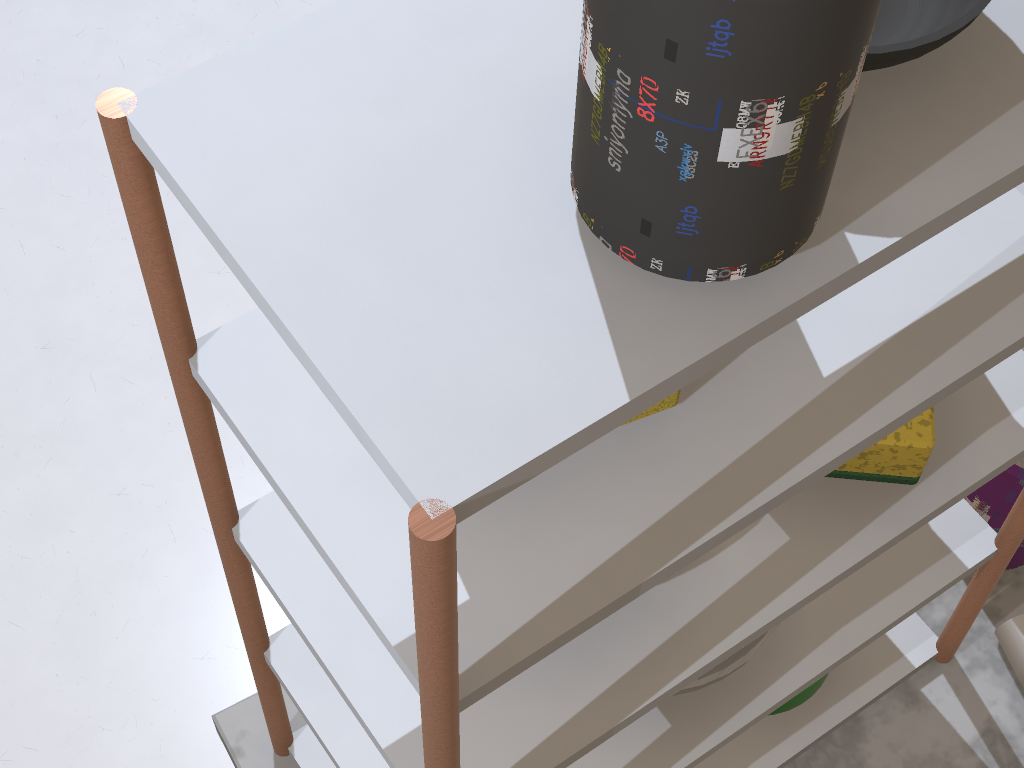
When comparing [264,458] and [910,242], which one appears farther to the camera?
[264,458]

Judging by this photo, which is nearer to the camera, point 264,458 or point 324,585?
point 264,458

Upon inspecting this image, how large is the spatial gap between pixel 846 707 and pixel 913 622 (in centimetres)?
7.4

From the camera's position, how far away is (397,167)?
517mm

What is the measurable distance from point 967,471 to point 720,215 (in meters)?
0.36

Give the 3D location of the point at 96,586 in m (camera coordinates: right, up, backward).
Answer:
(-0.451, -0.220, -1.826)

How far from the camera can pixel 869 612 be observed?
0.89 metres

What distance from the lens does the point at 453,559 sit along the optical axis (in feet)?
1.52

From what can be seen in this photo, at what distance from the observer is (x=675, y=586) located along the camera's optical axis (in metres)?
0.75

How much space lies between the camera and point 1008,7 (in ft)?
1.83

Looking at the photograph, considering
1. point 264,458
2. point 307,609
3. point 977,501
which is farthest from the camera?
point 977,501

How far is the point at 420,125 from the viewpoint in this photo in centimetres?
52.6

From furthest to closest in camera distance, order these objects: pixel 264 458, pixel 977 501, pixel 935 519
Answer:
pixel 977 501 → pixel 935 519 → pixel 264 458

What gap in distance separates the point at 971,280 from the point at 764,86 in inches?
11.00

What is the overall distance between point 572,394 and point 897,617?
47.4cm

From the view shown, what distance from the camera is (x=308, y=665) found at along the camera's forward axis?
0.87 metres

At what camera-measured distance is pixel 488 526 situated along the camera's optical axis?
0.61 metres

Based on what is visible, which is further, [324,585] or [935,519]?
[935,519]

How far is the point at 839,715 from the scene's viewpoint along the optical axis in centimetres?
100.8

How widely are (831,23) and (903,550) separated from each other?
553mm

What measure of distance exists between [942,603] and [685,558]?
508mm

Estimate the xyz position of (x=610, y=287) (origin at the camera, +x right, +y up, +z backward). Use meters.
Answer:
(0.029, 0.028, -0.494)

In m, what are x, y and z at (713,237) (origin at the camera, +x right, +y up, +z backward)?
(0.056, 0.041, -0.471)
